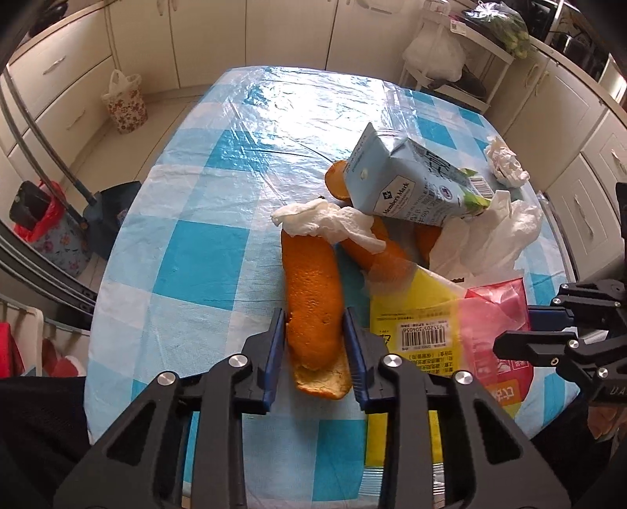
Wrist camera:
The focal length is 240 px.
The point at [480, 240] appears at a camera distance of 15.8 cm.
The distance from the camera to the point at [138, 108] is 76.7 cm.
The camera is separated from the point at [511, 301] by 10.3 cm.
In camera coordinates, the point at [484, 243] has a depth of 15.9 cm.
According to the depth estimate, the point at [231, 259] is 14.8 cm from the camera.
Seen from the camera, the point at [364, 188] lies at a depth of 13.3 cm.
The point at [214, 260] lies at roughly 14.6 cm from the camera.
